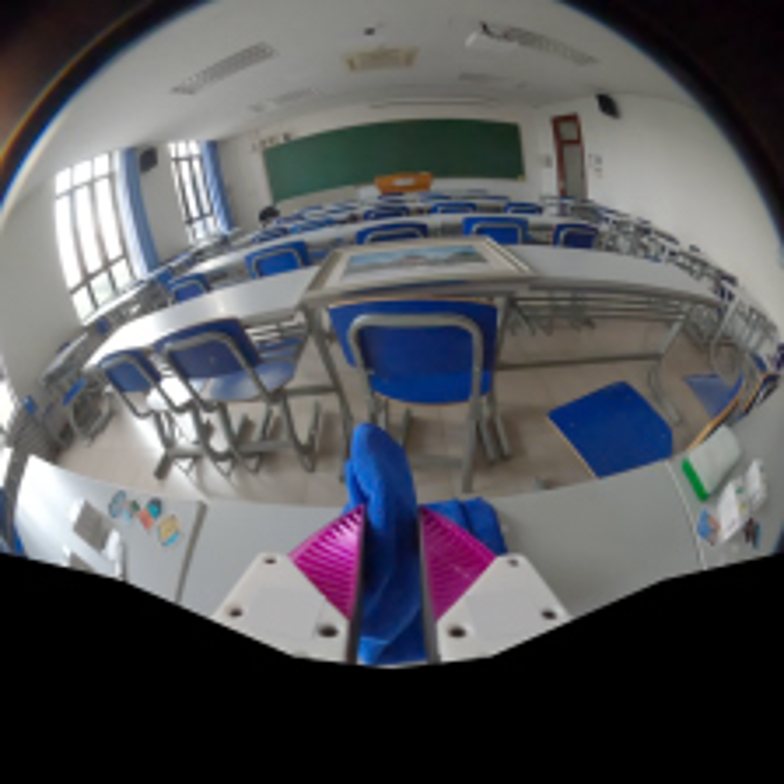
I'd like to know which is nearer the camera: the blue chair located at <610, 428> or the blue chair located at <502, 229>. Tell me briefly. The blue chair located at <610, 428>.
